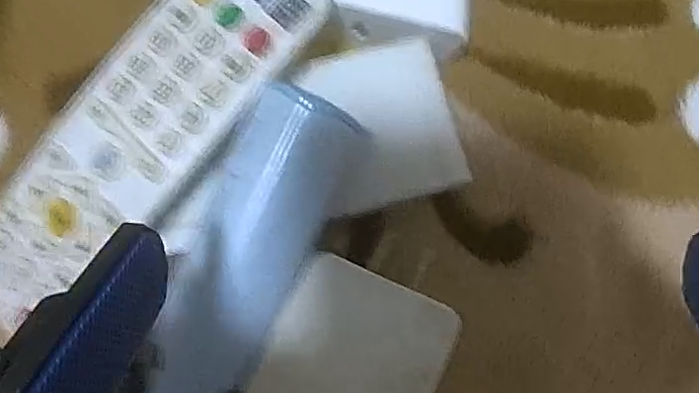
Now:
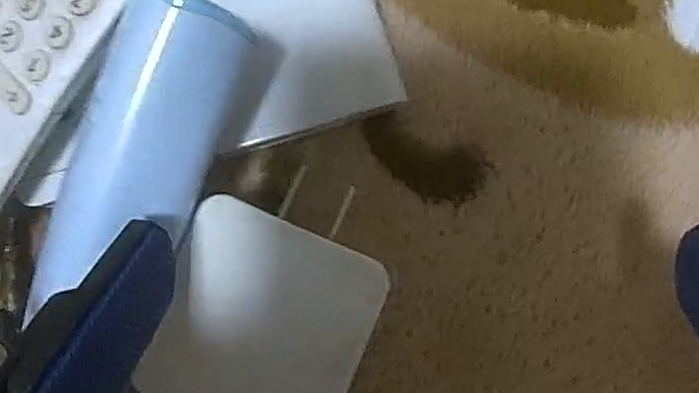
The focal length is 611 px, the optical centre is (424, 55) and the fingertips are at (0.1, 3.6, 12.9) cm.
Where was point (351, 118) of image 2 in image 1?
[428, 195]
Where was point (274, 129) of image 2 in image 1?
[368, 202]
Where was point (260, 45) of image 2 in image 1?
[361, 135]
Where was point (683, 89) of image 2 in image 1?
[693, 173]
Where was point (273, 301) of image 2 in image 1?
[365, 337]
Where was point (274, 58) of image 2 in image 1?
[367, 145]
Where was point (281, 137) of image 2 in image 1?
[373, 209]
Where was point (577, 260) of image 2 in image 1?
[605, 314]
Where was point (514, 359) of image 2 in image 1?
out of view
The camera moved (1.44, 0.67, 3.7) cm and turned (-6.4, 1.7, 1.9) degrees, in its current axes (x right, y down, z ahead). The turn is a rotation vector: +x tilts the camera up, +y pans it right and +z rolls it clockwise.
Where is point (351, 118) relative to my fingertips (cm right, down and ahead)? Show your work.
Match in image 1: (428, 195)
Lens distortion: small
Corrected for the turn = (428, 195) rotated by (6.4, -1.7, -1.9) degrees = (413, 125)
Parallax in x = 413 − 351 = 62 px
Pixels from centre = 413 − 424 = -11 px
Depth = (focal length × move right − pixels from centre × move ahead) ÷ parallax = (611 × 1.44 − (-11) × 3.7) ÷ 62 = (879.84 − (-40.7)) ÷ 62 = 920.54 ÷ 62 = 14.8 cm
Right of the camera = (x − centre x) × depth ÷ focal length = (351 − 424) × 14.8 ÷ 611 = -1.8 cm
Down from the camera = (y − centre y) × depth ÷ focal length = (118 − 55) × 14.8 ÷ 611 = 1.5 cm
From the fingertips = (right, down, depth) − fingertips = (-1.8, 1.5, 14.8) − (0.1, 3.6, 12.9) = (-1.9, -2.1, 1.9) cm
Between the fingers? no
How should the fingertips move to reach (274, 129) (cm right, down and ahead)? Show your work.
Match in image 1: (368, 202)
Lens distortion: small
Corrected for the turn = (368, 202) rotated by (6.4, -1.7, -1.9) degrees = (355, 134)
Parallax in x = 355 − 274 = 81 px
Pixels from centre = 355 − 424 = -69 px
Depth = (focal length × move right − pixels from centre × move ahead) ÷ parallax = (611 × 1.44 − (-69) × 3.7) ÷ 81 = (879.84 − (-255.3)) ÷ 81 = 1135.14 ÷ 81 = 14.0 cm
Right of the camera = (x − centre x) × depth ÷ focal length = (274 − 424) × 14.0 ÷ 611 = -3.4 cm
Down from the camera = (y − centre y) × depth ÷ focal length = (129 − 55) × 14.0 ÷ 611 = 1.7 cm
From the fingertips = (right, down, depth) − fingertips = (-3.4, 1.7, 14.0) − (0.1, 3.6, 12.9) = (-3.5, -1.9, 1.1) cm
Between the fingers? no
